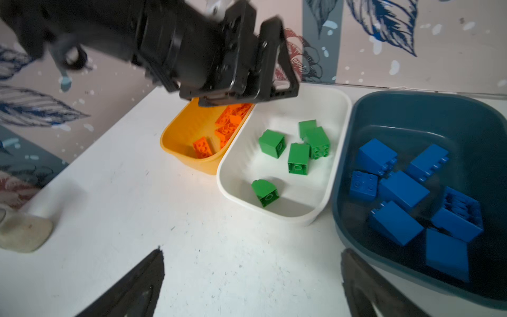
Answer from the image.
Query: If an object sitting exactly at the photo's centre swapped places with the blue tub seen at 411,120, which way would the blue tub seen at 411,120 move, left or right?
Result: left
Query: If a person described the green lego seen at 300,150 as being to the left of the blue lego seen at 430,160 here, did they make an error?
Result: no
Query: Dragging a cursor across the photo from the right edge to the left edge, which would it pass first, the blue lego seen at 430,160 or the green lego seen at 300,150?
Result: the blue lego
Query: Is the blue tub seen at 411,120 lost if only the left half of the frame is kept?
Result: yes
